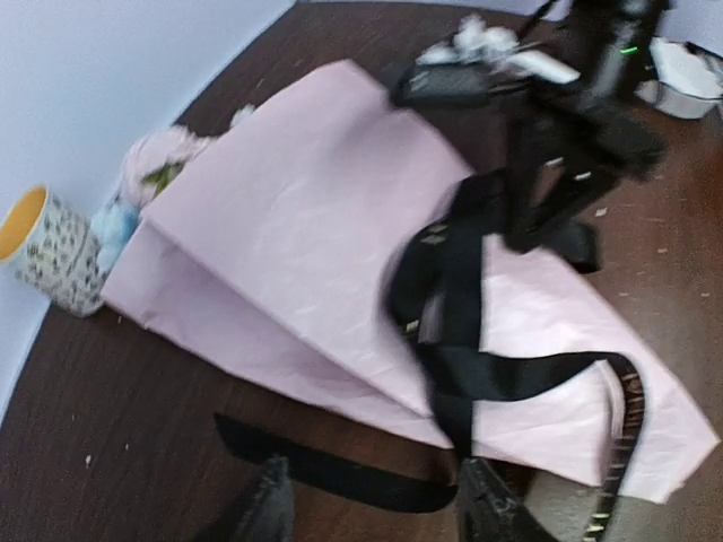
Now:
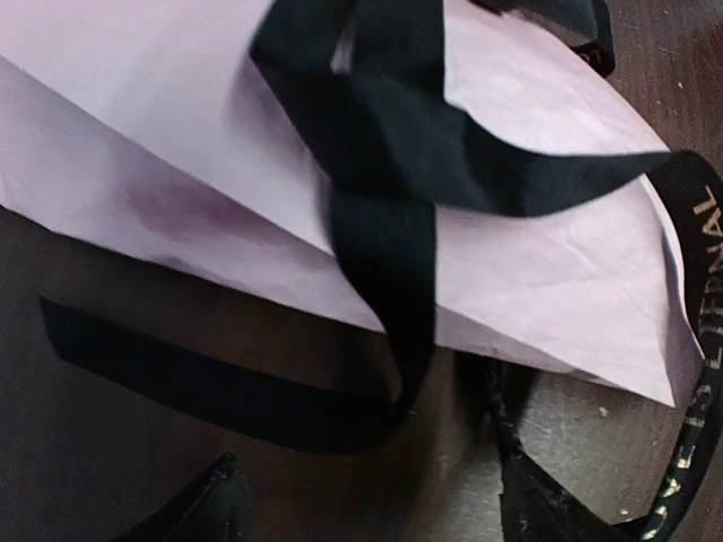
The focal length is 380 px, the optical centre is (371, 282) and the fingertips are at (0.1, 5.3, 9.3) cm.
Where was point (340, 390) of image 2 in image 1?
[421, 479]
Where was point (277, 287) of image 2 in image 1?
[390, 424]
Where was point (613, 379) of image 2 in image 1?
[566, 473]
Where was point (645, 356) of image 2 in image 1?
[584, 460]
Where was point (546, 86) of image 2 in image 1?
[542, 313]
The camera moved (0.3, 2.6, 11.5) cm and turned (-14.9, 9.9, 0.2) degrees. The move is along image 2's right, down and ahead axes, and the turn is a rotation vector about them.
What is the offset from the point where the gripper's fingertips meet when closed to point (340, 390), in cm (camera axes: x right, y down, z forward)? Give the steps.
Match in image 1: (421, 479)
Lens distortion: too large to triangulate
Depth ~ 13.6 cm
Right of the camera = (x - centre x) * depth / focal length = (340 - 371) * 13.6 / 380 = -1.1 cm
Down from the camera = (y - centre y) * depth / focal length = (390 - 282) * 13.6 / 380 = 3.9 cm
Offset = (right, down, depth) - fingertips = (-1.1, 3.9, 13.6) - (0.1, 5.3, 9.3) = (-1.2, -1.4, 4.3) cm
Would the fingertips close on that exact spot? no
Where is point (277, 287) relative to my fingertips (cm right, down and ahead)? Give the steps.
Match in image 1: (390, 424)
Lens distortion: too large to triangulate
Depth ~ 11.5 cm
Right of the camera = (x - centre x) * depth / focal length = (277 - 371) * 11.5 / 380 = -2.8 cm
Down from the camera = (y - centre y) * depth / focal length = (287 - 282) * 11.5 / 380 = 0.2 cm
Offset = (right, down, depth) - fingertips = (-2.8, 0.2, 11.5) - (0.1, 5.3, 9.3) = (-2.9, -5.1, 2.2) cm
Would the fingertips close on that exact spot? no
